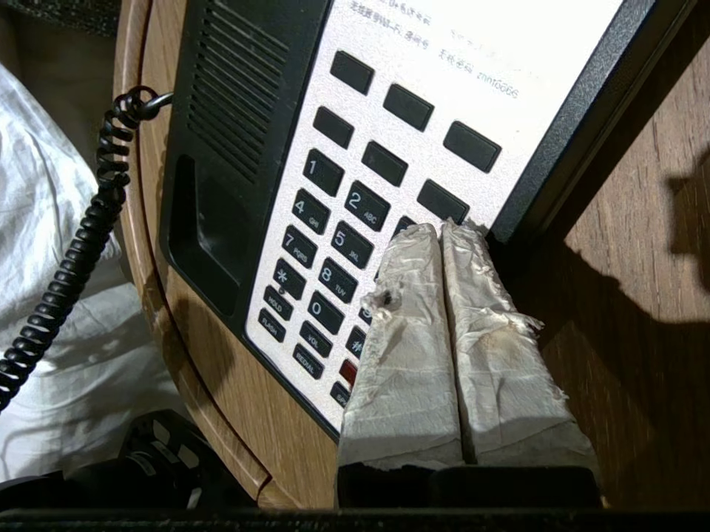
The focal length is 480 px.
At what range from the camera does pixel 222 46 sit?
172 millimetres

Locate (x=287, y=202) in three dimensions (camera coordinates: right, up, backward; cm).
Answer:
(-2.3, 2.2, -16.9)

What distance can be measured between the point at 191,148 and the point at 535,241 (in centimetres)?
14.2

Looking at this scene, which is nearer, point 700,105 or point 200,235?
point 700,105

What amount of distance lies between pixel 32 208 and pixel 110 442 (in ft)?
0.873

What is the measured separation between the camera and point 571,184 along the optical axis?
121 mm

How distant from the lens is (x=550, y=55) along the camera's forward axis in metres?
0.100

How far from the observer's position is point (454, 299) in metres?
0.093

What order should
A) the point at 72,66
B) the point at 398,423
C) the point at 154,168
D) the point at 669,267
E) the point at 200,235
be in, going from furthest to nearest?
the point at 72,66 → the point at 154,168 → the point at 200,235 → the point at 669,267 → the point at 398,423

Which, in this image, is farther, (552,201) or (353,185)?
(353,185)

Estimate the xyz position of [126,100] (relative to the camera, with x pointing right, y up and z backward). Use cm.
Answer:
(-11.0, 8.0, -24.0)

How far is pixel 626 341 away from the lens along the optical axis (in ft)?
0.471

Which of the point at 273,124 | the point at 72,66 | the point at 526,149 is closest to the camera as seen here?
the point at 526,149

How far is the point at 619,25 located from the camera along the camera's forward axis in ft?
0.293

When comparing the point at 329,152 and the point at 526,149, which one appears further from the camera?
the point at 329,152

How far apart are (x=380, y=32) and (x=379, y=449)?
107mm

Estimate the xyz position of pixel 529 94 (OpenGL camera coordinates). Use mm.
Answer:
(39, 39, -105)

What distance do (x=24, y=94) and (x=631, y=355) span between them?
0.391 m

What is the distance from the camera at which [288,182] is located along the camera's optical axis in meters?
0.166

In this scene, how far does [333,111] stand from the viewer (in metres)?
0.145

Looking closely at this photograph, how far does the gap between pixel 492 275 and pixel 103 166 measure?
0.746 feet

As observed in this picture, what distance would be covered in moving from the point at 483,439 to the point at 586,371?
103 mm

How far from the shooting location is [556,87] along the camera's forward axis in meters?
0.101
